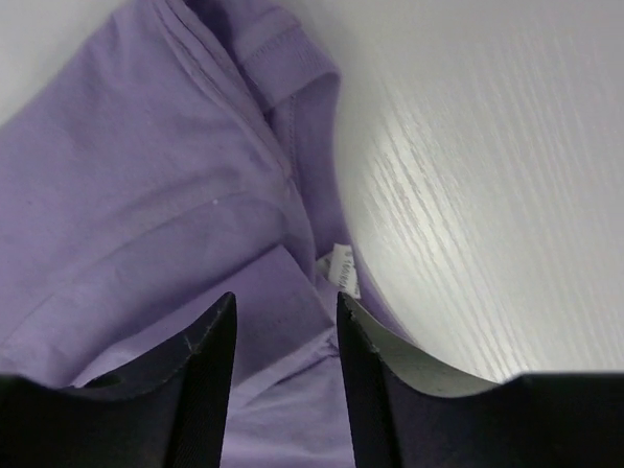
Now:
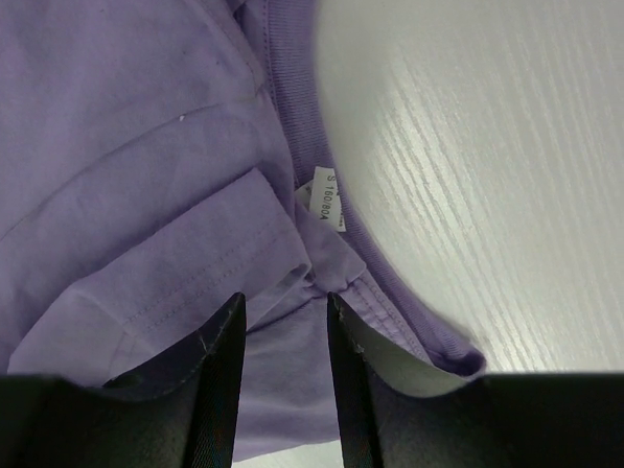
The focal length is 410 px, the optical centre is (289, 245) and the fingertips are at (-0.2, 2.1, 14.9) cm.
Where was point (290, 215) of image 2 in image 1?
[312, 285]
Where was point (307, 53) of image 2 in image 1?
[327, 147]
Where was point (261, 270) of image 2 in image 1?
[286, 334]
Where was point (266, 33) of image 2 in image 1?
[291, 131]
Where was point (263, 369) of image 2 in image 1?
[282, 420]
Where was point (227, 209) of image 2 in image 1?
[255, 280]
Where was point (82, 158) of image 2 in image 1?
[122, 234]
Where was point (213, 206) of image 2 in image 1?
[242, 277]
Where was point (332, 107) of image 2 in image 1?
[349, 191]
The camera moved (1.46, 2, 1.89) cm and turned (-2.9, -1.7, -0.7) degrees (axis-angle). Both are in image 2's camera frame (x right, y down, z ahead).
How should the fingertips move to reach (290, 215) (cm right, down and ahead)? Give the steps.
Same point in image 1: (312, 285)
Lens distortion: small
Without the rotation = (312, 285) rotated by (2.9, 1.7, 0.7) degrees = (324, 265)
Parallax in y = 265 - 215 = 50 px
Pixels from centre = 265 - 245 = 20 px
Depth = (focal length × move down - pixels from centre × move ahead) / parallax = (410 × 2 - 20 × 1.89) / 50 = (820 - 37.8) / 50 = 782.2 / 50 = 15.6 cm
Right of the camera = (x - centre x) × depth / focal length = (290 - 289) × 15.6 / 410 = 0.0 cm
Down from the camera = (y - centre y) × depth / focal length = (215 - 245) × 15.6 / 410 = -1.1 cm
From the fingertips = (right, down, depth) - fingertips = (0.0, -1.1, 15.6) - (-0.2, 2.1, 14.9) = (0.2, -3.2, 0.7) cm
Between the fingers? no
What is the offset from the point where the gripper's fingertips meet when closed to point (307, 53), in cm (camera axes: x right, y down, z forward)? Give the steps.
Same point in image 1: (327, 147)
Lens distortion: small
Without the rotation = (327, 147) rotated by (2.9, 1.7, 0.7) degrees = (341, 125)
Parallax in y = 125 - 53 = 72 px
Pixels from centre = 125 - 245 = -120 px
Depth = (focal length × move down - pixels from centre × move ahead) / parallax = (410 × 2 - (-120) × 1.89) / 72 = (820 - (-226.8)) / 72 = 1046.8 / 72 = 14.5 cm
Right of the camera = (x - centre x) × depth / focal length = (307 - 289) × 14.5 / 410 = 0.6 cm
Down from the camera = (y - centre y) × depth / focal length = (53 - 245) × 14.5 / 410 = -6.8 cm
From the fingertips = (right, down, depth) - fingertips = (0.6, -6.8, 14.5) - (-0.2, 2.1, 14.9) = (0.8, -8.9, -0.4) cm
Between the fingers? no
